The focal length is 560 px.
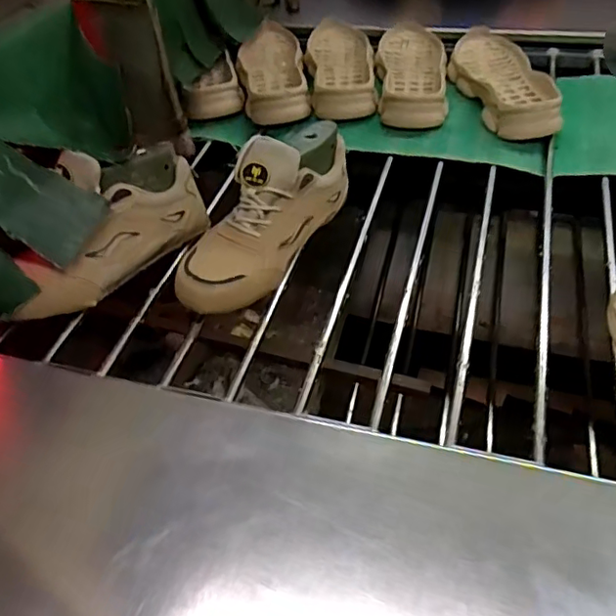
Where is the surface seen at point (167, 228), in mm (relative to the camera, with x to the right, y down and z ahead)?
(-164, -93, 661)

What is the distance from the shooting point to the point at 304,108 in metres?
0.86

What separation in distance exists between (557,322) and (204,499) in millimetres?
761

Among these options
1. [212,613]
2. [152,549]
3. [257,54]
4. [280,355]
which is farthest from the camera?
[257,54]

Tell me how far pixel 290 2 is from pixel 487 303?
0.71m

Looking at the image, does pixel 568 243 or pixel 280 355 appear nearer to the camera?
pixel 280 355

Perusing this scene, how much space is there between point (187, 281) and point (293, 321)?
351mm

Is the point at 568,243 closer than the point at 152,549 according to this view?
No

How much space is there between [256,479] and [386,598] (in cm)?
13.0

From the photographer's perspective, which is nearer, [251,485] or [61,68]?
[251,485]

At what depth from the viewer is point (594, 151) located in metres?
0.77

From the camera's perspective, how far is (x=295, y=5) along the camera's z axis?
1.12 meters

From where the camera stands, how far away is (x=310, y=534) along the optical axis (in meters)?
0.41

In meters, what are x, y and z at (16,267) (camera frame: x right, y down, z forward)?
(-0.301, -0.042, 0.582)

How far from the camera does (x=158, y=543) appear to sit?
1.395 feet

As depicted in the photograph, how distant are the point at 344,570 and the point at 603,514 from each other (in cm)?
19.0

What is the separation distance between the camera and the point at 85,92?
706 mm

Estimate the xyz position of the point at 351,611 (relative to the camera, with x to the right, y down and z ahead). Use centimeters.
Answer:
(2.9, 20.2, 37.6)

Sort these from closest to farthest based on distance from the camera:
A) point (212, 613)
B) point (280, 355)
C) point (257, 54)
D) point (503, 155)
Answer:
point (212, 613) → point (503, 155) → point (280, 355) → point (257, 54)

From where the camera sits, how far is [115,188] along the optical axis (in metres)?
0.62

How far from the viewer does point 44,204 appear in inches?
23.09

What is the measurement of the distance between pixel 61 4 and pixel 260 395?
1.823ft

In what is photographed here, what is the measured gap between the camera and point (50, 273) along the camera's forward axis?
0.59m
